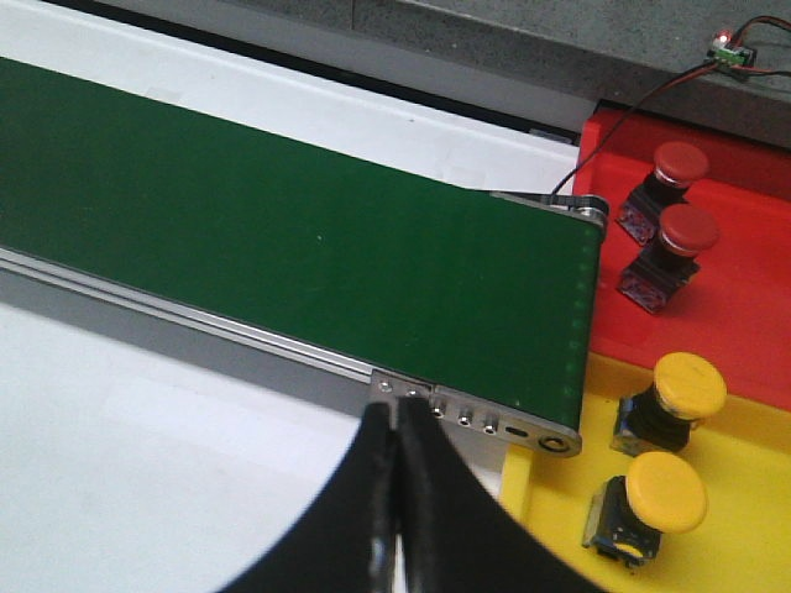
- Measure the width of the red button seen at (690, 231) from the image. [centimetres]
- Something like 3.5 centimetres.
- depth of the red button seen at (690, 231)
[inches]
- Close to 15.3 inches.
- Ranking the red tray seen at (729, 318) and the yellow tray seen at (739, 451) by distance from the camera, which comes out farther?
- It would be the red tray.
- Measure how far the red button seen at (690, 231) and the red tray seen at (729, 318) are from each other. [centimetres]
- Around 9.9 centimetres, point to point.
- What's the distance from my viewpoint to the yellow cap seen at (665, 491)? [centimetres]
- Roughly 28.7 centimetres from the viewpoint.
